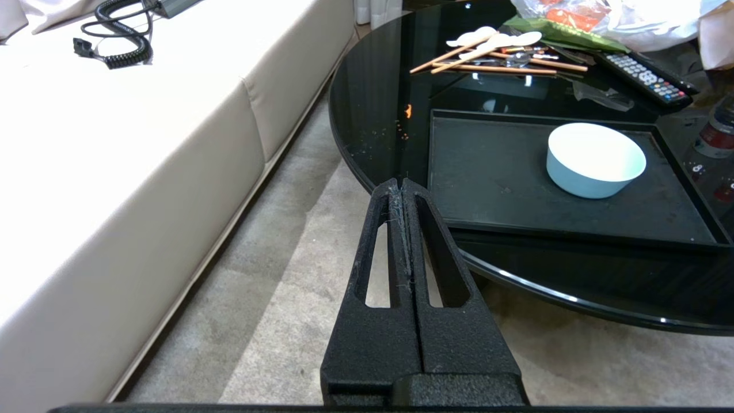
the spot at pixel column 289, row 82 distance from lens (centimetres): 106.9
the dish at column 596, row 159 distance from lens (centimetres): 54.3
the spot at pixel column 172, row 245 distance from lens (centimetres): 69.9
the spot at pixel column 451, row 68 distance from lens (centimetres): 78.2
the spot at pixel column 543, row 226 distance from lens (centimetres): 48.0
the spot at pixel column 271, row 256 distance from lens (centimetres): 98.7
